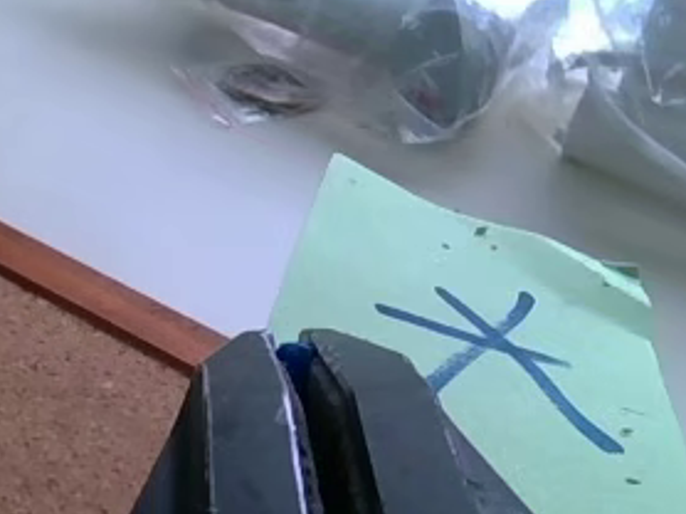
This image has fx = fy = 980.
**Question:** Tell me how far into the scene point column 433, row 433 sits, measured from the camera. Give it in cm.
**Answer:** 7 cm

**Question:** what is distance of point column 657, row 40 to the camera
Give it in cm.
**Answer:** 40 cm

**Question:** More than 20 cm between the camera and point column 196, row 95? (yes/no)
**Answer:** yes

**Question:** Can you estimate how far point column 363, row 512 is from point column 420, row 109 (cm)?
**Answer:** 37 cm

